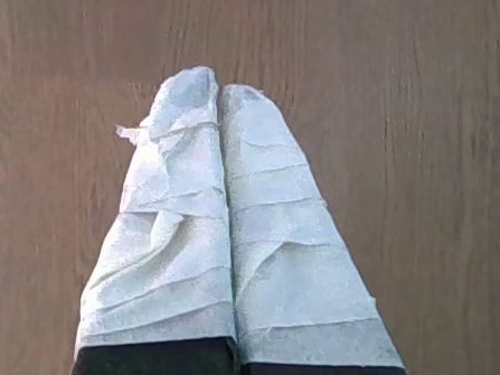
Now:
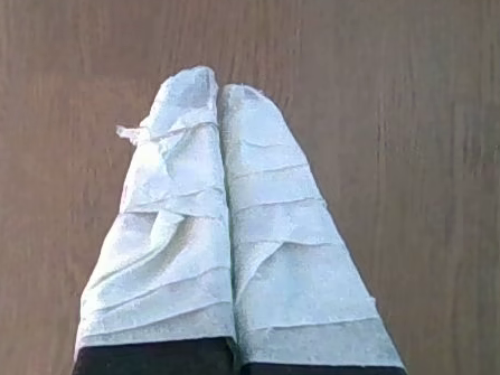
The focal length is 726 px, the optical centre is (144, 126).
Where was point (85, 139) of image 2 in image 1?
[91, 141]
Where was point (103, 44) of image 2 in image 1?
[107, 45]
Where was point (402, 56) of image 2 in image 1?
[407, 51]
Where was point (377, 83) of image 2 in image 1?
[383, 78]
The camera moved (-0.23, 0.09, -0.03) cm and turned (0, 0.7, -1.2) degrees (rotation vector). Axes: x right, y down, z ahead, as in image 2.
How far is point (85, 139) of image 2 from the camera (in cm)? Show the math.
Same point in image 1: (91, 141)
Lens distortion: small
Without the rotation = (91, 141) rotated by (0, -0.7, 1.2) degrees = (82, 140)
Disparity in x = 82 - 85 = -3 px, too small to triangulate
Estimated depth: about 63.6 cm
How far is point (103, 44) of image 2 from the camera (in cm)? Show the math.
Same point in image 1: (107, 45)
Lens distortion: small
Without the rotation = (107, 45) rotated by (0, -0.7, 1.2) degrees = (100, 44)
Disparity in x = 100 - 103 = -3 px, too small to triangulate
Estimated depth: about 65.1 cm
